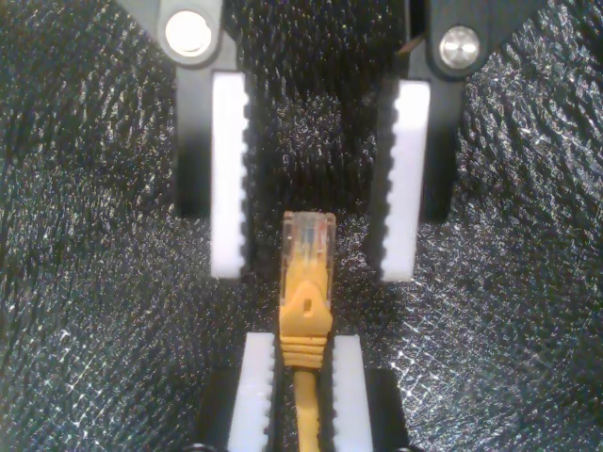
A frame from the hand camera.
The camera's distance to point (506, 144) comes out to 15 in.
The camera's distance to point (583, 203) comes out to 15 in.
Point (581, 212) appears at a camera distance of 15 in.
From the lens, point (12, 296) is about 16 in away.
Point (581, 212) and point (7, 33) are 17 in apart.
As far as I can tell, point (524, 327) is 15 in from the camera.
The actual distance between point (12, 296) and point (524, 327) is close to 14 in.
Point (7, 33) sits 17 in from the camera.
